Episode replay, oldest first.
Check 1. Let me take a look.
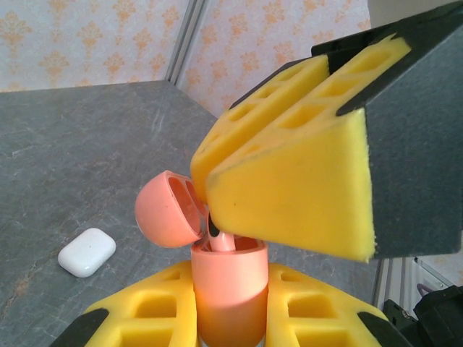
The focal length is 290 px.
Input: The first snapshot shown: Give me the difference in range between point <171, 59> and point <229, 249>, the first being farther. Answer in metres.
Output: about 0.742 meters
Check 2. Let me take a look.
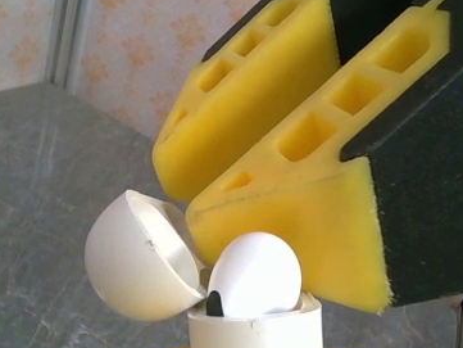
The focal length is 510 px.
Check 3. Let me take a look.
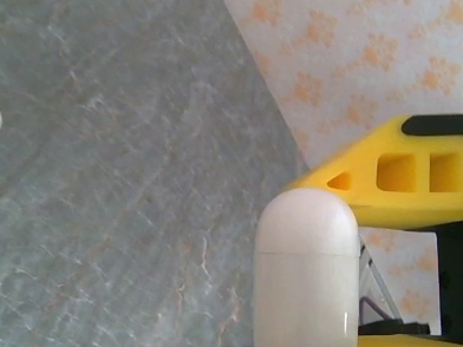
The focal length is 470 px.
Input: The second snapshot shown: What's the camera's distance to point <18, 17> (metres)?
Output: about 0.751 meters
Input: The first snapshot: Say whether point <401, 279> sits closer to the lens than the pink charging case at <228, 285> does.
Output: no
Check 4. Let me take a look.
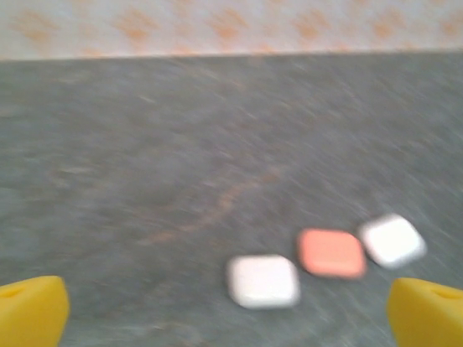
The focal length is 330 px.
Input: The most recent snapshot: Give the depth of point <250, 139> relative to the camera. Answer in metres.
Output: about 0.423 meters
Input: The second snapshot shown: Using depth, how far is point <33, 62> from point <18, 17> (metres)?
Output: about 0.085 meters
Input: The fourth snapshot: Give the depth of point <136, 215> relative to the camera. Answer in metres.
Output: about 0.339 meters
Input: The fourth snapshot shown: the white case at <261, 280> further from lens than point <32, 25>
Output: no
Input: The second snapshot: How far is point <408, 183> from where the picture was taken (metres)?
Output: about 0.083 meters
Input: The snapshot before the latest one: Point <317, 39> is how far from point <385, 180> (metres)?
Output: about 0.641 meters
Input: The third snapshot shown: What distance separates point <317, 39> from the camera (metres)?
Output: about 0.729 meters
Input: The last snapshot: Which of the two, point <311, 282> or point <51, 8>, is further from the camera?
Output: point <51, 8>
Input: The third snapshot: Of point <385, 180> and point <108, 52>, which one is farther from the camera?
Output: point <108, 52>
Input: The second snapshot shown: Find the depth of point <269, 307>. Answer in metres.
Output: about 0.076 meters
